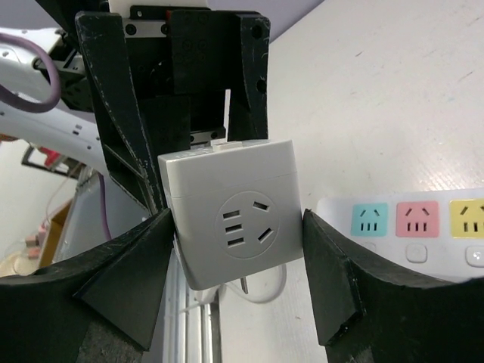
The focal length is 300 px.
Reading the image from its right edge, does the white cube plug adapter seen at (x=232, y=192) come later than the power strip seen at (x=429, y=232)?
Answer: yes
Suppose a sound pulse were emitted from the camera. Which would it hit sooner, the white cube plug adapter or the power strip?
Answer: the white cube plug adapter
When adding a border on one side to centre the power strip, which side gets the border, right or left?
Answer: right
